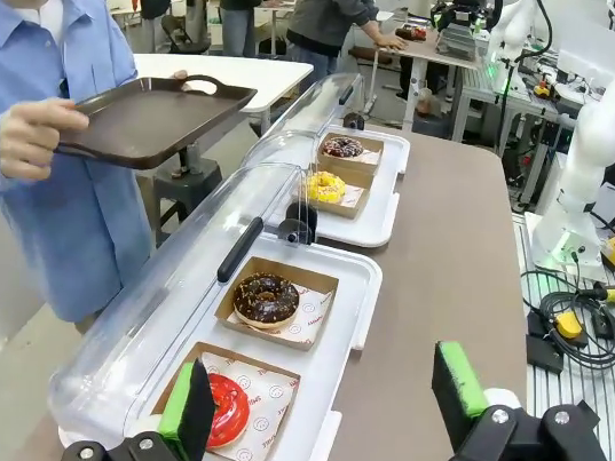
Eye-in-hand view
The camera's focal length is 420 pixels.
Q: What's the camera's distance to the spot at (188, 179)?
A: 168.6 centimetres.
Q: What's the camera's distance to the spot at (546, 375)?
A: 67.8 centimetres.
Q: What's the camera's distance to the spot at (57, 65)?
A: 55.9 centimetres.
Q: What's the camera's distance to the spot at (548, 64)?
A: 253.5 centimetres.
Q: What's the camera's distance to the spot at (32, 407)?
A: 117.8 centimetres.
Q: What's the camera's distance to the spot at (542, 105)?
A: 203.0 centimetres.
